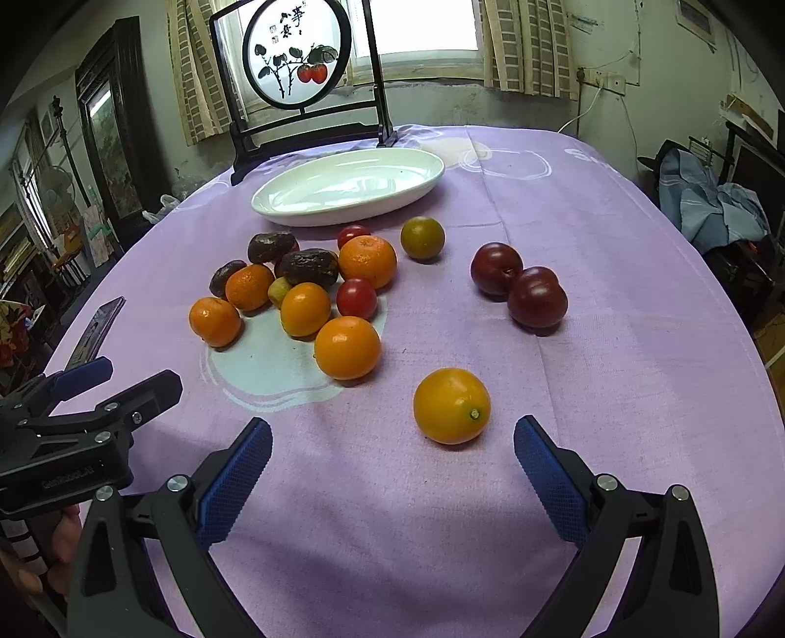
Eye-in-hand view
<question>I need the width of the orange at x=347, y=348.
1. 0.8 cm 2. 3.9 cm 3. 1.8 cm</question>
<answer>2. 3.9 cm</answer>
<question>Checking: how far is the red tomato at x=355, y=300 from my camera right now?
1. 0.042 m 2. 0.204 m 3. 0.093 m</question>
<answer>2. 0.204 m</answer>
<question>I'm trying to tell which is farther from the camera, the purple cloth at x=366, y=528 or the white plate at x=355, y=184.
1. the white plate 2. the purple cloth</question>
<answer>1. the white plate</answer>
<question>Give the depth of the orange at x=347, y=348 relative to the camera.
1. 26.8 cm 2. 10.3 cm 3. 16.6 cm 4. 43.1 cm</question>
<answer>3. 16.6 cm</answer>
